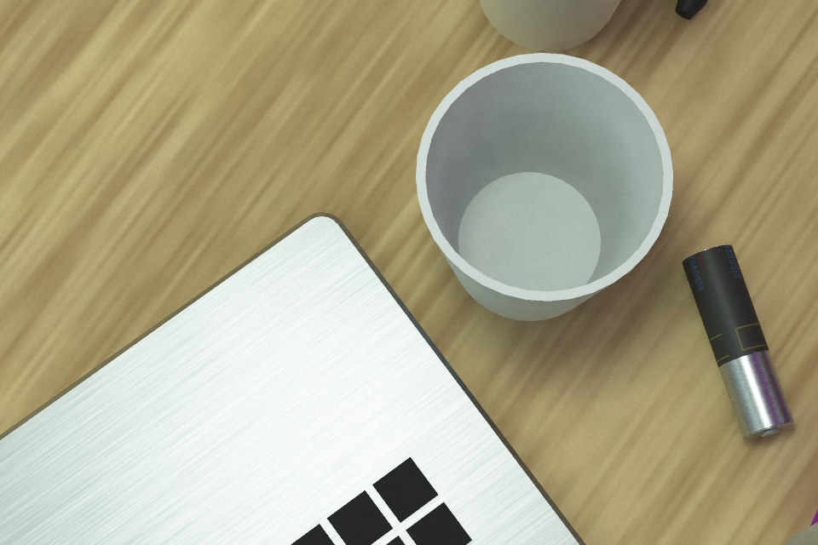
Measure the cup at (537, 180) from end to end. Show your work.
Actual span ~ 8.0 cm
Edges: (438, 244), (651, 109)
Span in pixels = sqrt((651 - 438)**2 + (244 - 109)**2) = 252 px
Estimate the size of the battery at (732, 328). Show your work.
Actual span ~ 6.7 cm
Edges: (705, 249), (770, 434)
Span in pixels = sqrt((770 - 705)**2 + (434 - 249)**2) = 196 px
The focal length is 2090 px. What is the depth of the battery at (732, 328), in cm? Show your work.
Distance from the camera = focal length * actual span / span in pixels = 2090 * 6.7 / 196 = 71.4 cm
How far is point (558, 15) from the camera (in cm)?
70.2
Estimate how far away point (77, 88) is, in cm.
75.1
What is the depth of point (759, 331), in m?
0.71
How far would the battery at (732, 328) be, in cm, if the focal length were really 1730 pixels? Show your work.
Distance from the camera = focal length * actual span / span in pixels = 1730 * 6.7 / 196 = 59.1 cm
